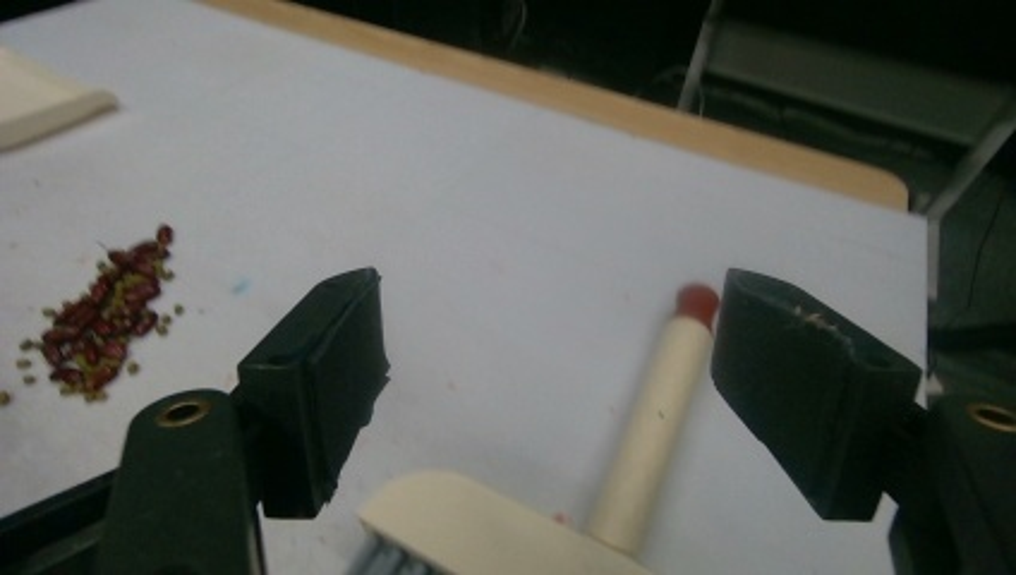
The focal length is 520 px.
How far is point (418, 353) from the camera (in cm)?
25.4
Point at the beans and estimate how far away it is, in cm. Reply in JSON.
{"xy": [101, 317], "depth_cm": 25.8}
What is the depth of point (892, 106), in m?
1.420
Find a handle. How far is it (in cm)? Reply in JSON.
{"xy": [652, 432], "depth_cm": 22.7}
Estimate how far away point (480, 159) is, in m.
0.376
